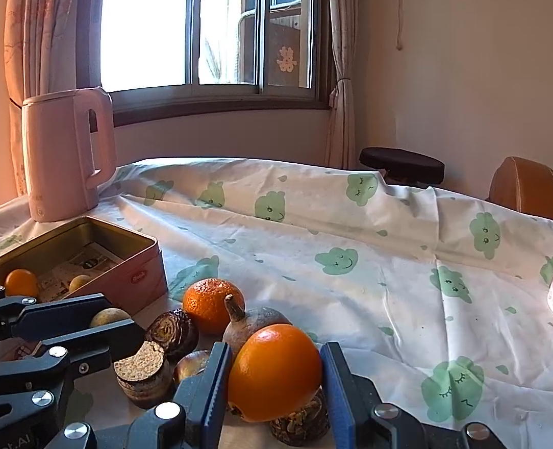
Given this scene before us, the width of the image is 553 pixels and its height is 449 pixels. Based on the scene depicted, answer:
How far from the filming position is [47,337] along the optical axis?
118 millimetres

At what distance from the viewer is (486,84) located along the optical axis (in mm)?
1747

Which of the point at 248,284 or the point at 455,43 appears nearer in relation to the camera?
the point at 248,284

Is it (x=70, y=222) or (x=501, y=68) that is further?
(x=501, y=68)

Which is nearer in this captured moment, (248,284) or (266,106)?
(248,284)

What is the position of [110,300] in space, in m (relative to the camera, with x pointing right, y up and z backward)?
(-0.128, -0.055, -0.213)

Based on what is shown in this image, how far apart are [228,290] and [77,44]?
1.25m

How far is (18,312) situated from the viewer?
111 mm

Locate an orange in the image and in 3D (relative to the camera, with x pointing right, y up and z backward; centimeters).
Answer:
(275,378), at (0.0, -5.1, -9.5)

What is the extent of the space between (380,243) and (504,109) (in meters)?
2.23

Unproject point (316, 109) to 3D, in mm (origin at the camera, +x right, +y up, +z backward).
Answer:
(287, 848, -2190)

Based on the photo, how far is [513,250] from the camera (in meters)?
0.31

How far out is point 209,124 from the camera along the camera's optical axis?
1532mm

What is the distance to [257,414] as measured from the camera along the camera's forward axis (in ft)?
0.31

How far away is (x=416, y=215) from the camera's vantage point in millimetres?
362

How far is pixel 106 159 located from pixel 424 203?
18.66 inches

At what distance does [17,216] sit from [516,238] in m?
0.79

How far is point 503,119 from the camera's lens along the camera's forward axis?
174.5cm
